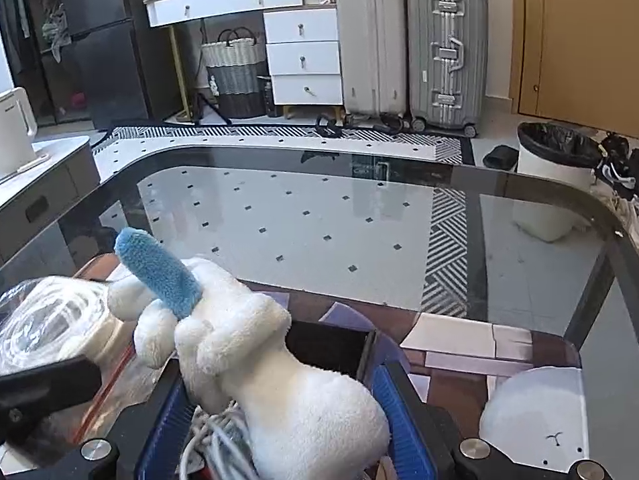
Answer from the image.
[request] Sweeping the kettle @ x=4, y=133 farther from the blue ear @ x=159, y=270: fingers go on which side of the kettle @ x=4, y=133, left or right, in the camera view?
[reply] Right.
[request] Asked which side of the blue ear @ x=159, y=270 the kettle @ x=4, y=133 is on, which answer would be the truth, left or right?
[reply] Left.
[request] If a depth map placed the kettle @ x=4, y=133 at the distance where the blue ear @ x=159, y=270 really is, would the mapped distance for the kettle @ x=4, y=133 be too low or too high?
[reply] Too low.
